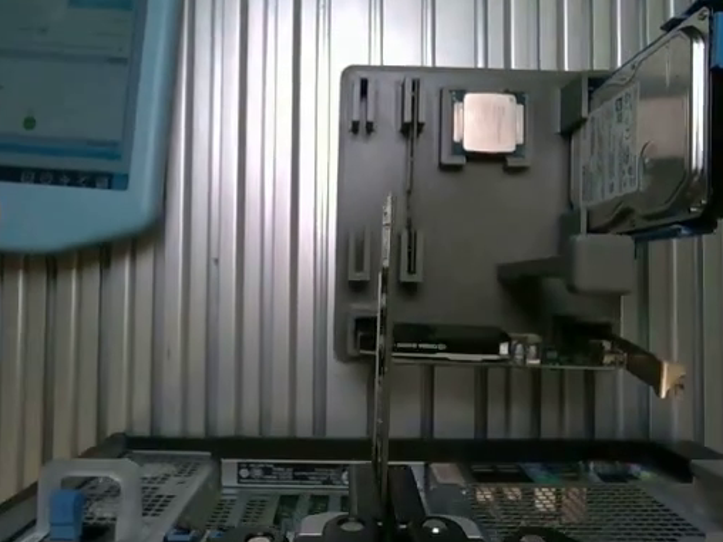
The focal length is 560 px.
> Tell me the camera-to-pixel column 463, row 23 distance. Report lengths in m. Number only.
0.423
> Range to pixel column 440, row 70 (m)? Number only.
0.416
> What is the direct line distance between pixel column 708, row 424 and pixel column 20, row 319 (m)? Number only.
0.514
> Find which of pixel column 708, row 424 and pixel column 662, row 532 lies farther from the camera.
pixel column 708, row 424
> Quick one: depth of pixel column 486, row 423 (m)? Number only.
0.413
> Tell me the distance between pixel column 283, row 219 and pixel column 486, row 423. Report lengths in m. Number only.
0.210
